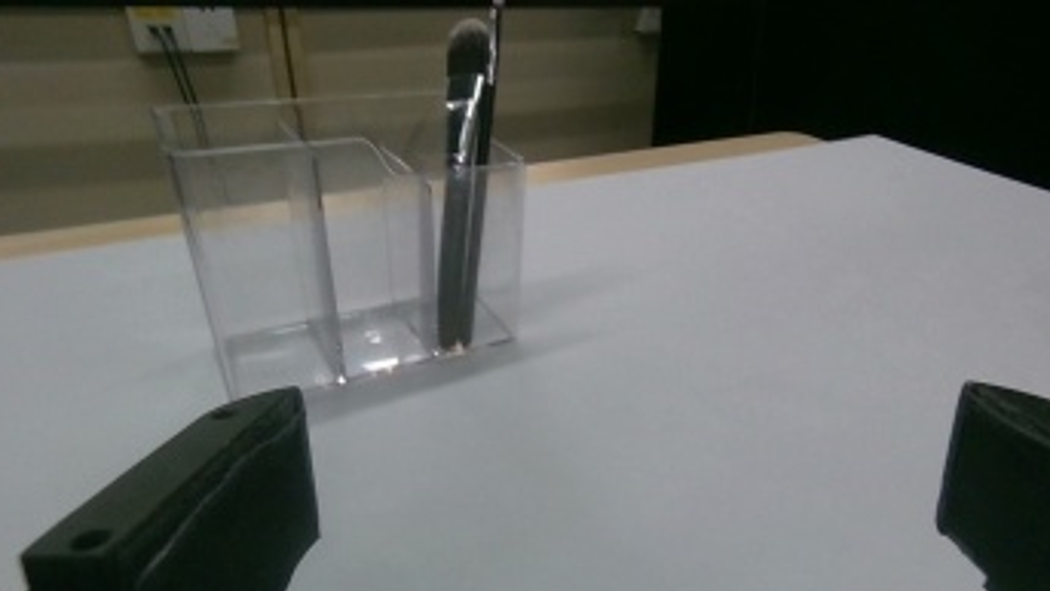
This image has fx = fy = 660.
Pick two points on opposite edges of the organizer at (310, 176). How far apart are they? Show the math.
Actual size ≈ 12.4 cm
Edge pixels: (190, 253), (522, 225)
Size in the image = √((522 - 190)² + (253 - 225)²) = 333 px
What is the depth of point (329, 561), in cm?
20.0
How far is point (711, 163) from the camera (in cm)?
56.3
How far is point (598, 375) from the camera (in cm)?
29.4
